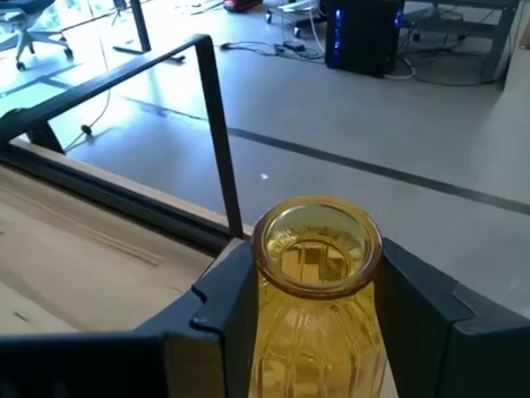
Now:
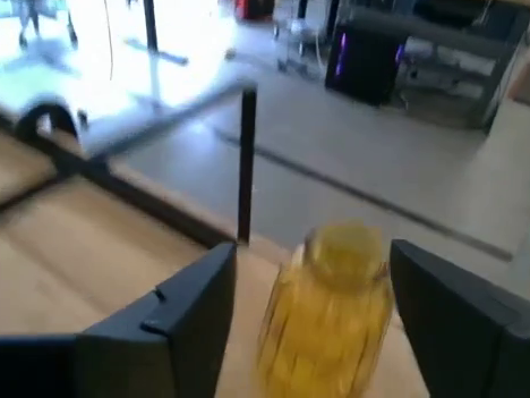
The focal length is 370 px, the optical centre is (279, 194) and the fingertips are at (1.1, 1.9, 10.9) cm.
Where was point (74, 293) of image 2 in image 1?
[58, 318]
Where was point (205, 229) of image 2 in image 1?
[204, 228]
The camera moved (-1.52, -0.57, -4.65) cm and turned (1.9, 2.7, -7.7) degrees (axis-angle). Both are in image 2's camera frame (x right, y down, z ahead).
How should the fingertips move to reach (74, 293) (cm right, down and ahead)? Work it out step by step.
Same point in image 1: (58, 318)
Lens distortion: small
Corrected for the turn = (58, 318) rotated by (-1.9, -2.7, 7.7) degrees = (15, 302)
Parallax in x = 15 - 74 = -59 px
Pixels from centre = 15 - 279 = -264 px
Depth = (focal length * move right - pixels from centre * move ahead) / parallax = (370 * (-1.52) - (-264) * (-4.65)) / (-59) = (-562.4 - 1227.6) / (-59) = -1790 / (-59) = 30.3 cm
Right of the camera ~ -17.1 cm
Down from the camera ~ 8.2 cm
Offset = (right, down, depth) - fingertips = (-17.1, 8.2, 30.3) - (1.1, 1.9, 10.9) = (-18.2, 6.3, 19.4) cm
Would closing now pinch that exact spot? no
